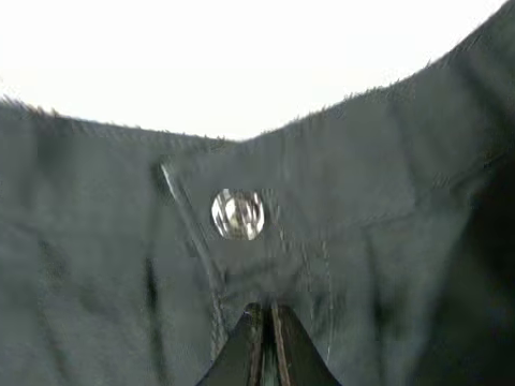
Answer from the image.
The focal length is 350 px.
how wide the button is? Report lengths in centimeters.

1.8 cm.

